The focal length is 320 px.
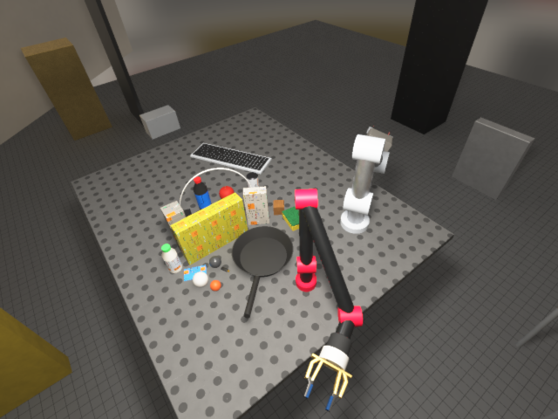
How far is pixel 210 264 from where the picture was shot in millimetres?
1224

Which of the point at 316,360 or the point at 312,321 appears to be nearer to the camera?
the point at 316,360

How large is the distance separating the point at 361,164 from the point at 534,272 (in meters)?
1.825

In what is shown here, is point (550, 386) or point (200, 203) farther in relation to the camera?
point (550, 386)

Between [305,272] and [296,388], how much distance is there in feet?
3.287

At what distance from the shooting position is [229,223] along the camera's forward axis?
1269mm

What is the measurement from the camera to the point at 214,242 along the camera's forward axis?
1276 millimetres

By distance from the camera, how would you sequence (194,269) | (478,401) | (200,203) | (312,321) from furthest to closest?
(478,401) > (200,203) > (194,269) > (312,321)

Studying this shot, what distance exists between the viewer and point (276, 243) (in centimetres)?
131.3

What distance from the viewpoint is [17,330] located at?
1.530 meters

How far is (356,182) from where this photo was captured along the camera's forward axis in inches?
47.76

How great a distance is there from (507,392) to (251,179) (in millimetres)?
1723

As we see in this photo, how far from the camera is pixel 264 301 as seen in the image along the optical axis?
113.6 centimetres

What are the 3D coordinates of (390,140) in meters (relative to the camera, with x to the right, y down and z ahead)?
(0.498, -0.311, 1.438)

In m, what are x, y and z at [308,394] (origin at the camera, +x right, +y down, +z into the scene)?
(0.074, 0.468, 0.815)

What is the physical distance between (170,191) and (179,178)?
101 millimetres

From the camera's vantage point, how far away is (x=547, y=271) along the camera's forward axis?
215.5 cm
